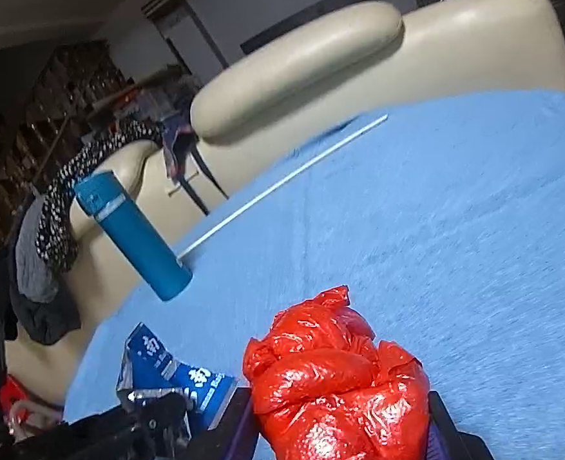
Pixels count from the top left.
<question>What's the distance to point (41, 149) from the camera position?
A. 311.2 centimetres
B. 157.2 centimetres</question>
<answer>A. 311.2 centimetres</answer>
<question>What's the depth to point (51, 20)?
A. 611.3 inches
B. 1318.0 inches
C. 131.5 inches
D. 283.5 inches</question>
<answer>C. 131.5 inches</answer>
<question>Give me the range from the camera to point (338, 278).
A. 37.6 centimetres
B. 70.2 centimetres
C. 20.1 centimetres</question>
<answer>A. 37.6 centimetres</answer>
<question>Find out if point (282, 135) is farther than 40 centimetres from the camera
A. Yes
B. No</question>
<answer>A. Yes</answer>
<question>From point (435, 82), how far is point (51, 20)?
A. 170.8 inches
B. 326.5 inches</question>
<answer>A. 170.8 inches</answer>
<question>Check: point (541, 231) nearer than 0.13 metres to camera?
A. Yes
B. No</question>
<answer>B. No</answer>
